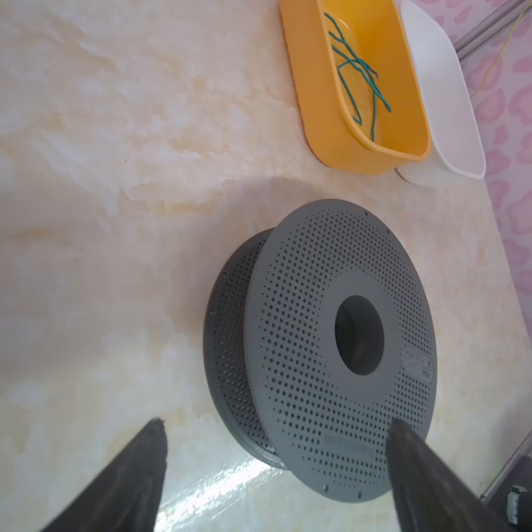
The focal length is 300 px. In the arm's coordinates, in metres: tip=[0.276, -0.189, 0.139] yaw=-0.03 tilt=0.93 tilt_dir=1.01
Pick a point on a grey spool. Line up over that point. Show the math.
Grey spool: pixel (313, 300)
Where the gripper would land: (158, 400)
Offset right in the picture ≈ 0.076 m
Offset up in the picture ≈ 0.059 m
Picture right, in the arm's axes = (cos(yaw), sin(yaw)) = (cos(-0.03), sin(-0.03)) = (1.000, -0.030)
Picture up, in the arm's axes = (-sin(yaw), cos(yaw)) = (0.030, 1.000)
Move = offset right × picture right + offset up × picture up = 0.076 × (1.000, -0.030) + 0.059 × (0.030, 1.000) = (0.078, 0.057) m
Goal = tip + move = (0.276, -0.189) + (0.078, 0.057) = (0.354, -0.132) m
Distance to move = √(0.078² + 0.057²) = 0.097 m
Lined up to begin with (within 0.02 m)? 0.097 ≥ 0.02, so no
